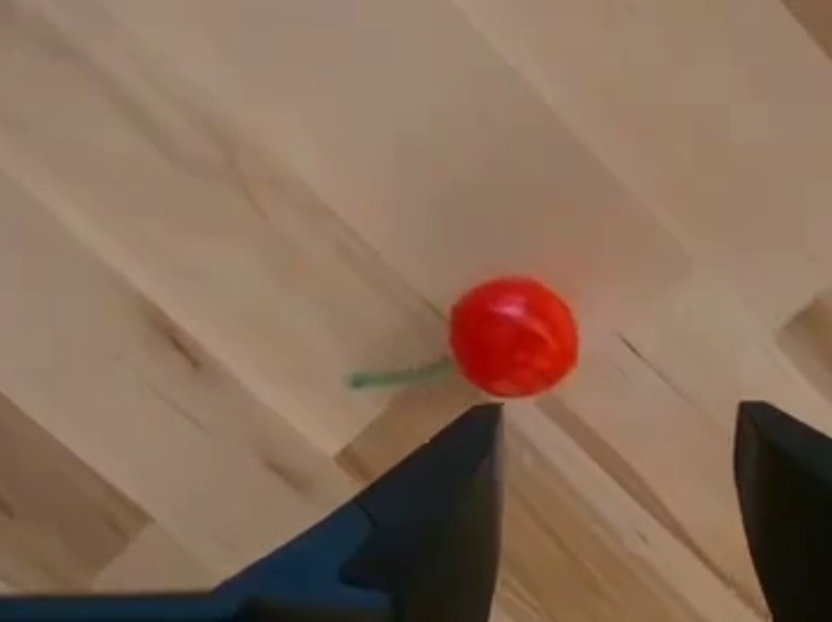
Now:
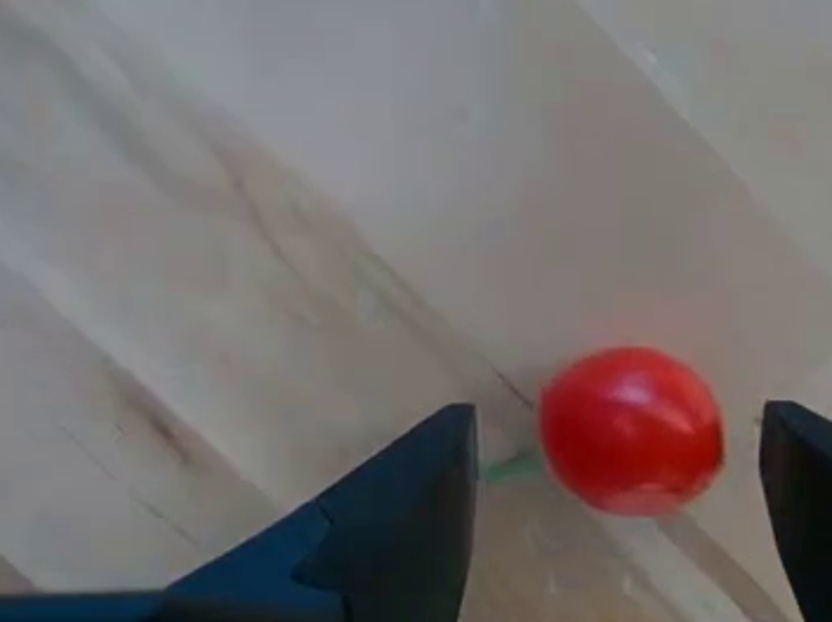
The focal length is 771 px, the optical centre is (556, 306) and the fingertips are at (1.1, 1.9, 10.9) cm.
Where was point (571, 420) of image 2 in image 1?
[472, 329]
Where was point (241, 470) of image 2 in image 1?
[238, 374]
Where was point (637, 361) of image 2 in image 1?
[517, 285]
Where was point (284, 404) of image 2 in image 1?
[266, 320]
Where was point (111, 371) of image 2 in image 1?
[135, 297]
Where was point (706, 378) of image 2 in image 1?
[567, 301]
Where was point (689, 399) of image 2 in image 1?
[556, 315]
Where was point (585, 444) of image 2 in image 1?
[482, 346]
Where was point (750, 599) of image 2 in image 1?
[611, 462]
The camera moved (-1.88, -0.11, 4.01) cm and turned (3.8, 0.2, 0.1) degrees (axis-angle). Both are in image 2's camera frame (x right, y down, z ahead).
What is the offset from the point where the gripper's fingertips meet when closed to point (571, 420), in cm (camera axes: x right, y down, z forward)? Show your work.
In image 1: (472, 329)
Lens distortion: small
Without the rotation = (472, 329) rotated by (-3.8, -0.2, -0.1) degrees = (469, 381)
Parallax in x = 469 - 571 = -102 px
Pixels from centre = 469 - 556 = -87 px
Depth = (focal length × move right - pixels from centre × move ahead) / parallax = (771 × (-1.88) - (-87) × 4.01) / (-102) = (-1449.48 - (-348.87)) / (-102) = -1100.61 / (-102) = 10.8 cm
Right of the camera = (x - centre x) × depth / focal length = (571 - 556) × 10.8 / 771 = 0.2 cm
Down from the camera = (y - centre y) × depth / focal length = (420 - 306) × 10.8 / 771 = 1.6 cm
From the fingertips = (right, down, depth) - fingertips = (0.2, 1.6, 10.8) - (1.1, 1.9, 10.9) = (-0.9, -0.3, -0.1) cm
Between the fingers? yes
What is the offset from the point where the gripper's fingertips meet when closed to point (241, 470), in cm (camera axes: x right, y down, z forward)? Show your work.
In image 1: (238, 374)
Lens distortion: small
Without the rotation = (238, 374) rotated by (-3.8, -0.2, -0.1) degrees = (232, 427)
Parallax in y = 427 - 470 = -43 px
Pixels from centre = 427 - 306 = 121 px
Depth = (focal length × move down - pixels from centre × move ahead) / parallax = (771 × (-0.11) - 121 × 4.01) / (-43) = (-84.81 - 485.21) / (-43) = -570.02 / (-43) = 13.3 cm
Right of the camera = (x - centre x) × depth / focal length = (241 - 556) × 13.3 / 771 = -5.4 cm
Down from the camera = (y - centre y) × depth / focal length = (470 - 306) × 13.3 / 771 = 2.8 cm
From the fingertips = (right, down, depth) - fingertips = (-5.4, 2.8, 13.3) - (1.1, 1.9, 10.9) = (-6.5, 0.9, 2.4) cm
Between the fingers? no
